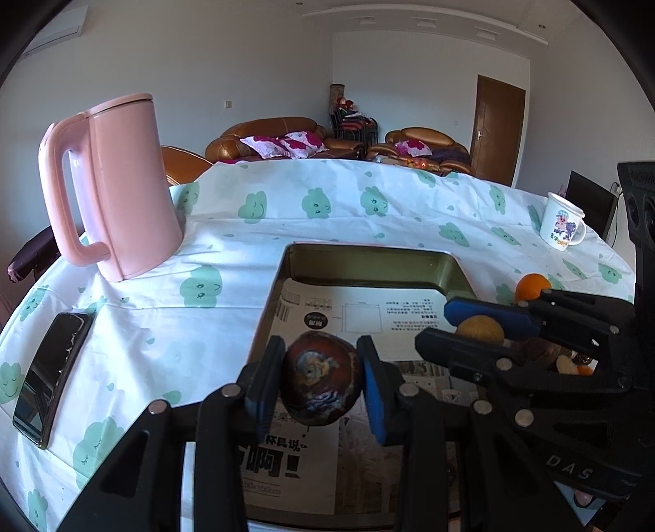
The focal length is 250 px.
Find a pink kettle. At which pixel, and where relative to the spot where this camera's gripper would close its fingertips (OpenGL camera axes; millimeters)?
[119, 184], offset (-219, 139, -62)

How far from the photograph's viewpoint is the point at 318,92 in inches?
133.77

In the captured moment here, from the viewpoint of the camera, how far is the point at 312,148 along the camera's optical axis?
8.816 feet

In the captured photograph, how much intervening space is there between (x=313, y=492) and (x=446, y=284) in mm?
199

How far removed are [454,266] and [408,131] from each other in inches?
161.83

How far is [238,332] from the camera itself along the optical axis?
186mm

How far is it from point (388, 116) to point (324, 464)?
4.721 metres

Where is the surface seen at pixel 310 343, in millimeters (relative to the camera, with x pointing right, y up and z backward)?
(-4, -27, -103)

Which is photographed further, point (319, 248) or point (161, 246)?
point (161, 246)

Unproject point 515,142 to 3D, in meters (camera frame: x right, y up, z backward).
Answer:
(3.262, 2.313, -2.752)

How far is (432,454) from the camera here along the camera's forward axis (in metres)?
0.048

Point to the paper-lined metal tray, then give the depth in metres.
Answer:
[369,256], 0.214 metres

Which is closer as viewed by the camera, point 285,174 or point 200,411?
point 200,411

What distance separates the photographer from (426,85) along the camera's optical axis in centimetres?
296.4

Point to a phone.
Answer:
[53, 368]

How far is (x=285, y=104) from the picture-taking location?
291.1cm

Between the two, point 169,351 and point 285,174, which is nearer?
point 169,351

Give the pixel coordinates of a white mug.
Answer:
[561,221]

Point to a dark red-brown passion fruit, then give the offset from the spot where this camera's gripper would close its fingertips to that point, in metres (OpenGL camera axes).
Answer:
(321, 379), offset (0.001, -0.003, 0.040)

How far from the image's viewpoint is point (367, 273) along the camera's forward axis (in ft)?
0.746

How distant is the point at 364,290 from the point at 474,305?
11.8 centimetres

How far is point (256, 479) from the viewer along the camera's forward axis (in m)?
0.096
